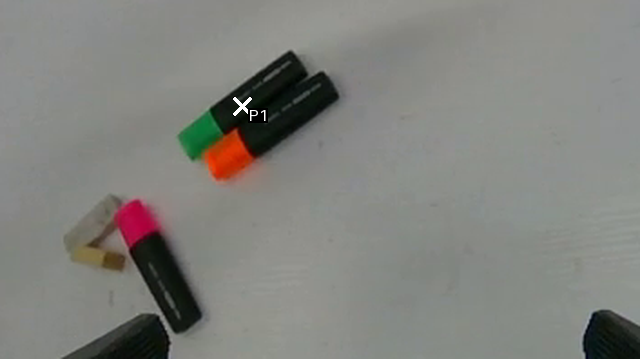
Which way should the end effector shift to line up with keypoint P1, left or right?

left

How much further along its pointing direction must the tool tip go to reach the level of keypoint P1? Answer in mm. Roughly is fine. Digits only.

306

